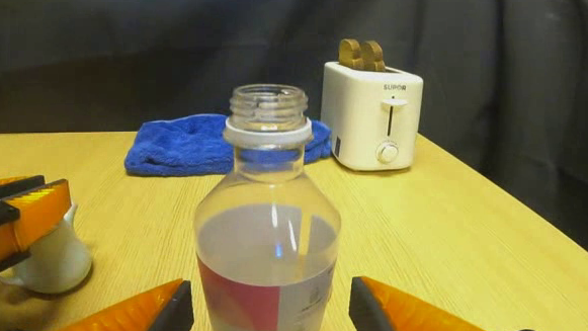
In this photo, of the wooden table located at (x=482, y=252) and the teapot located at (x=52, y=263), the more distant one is the wooden table.
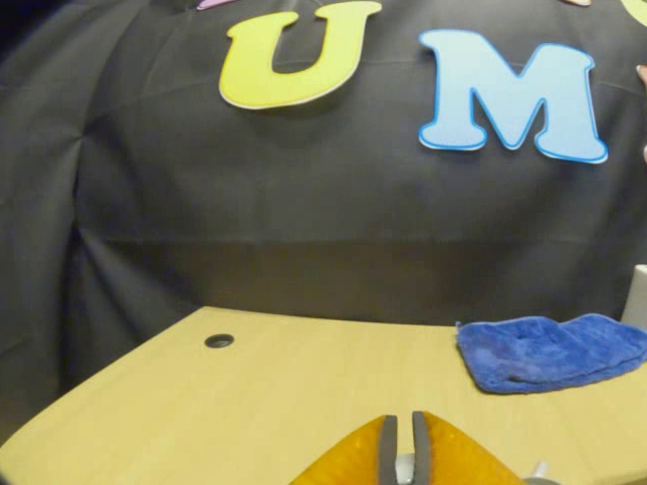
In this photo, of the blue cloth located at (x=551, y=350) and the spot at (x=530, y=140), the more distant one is the spot at (x=530, y=140).
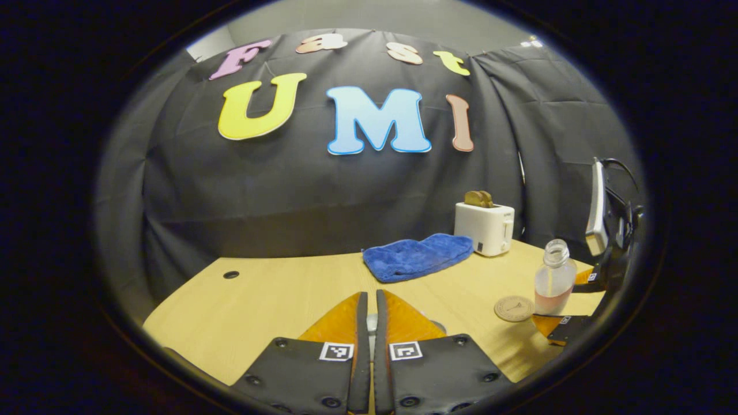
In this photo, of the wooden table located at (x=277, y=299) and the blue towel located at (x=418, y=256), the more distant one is the blue towel.
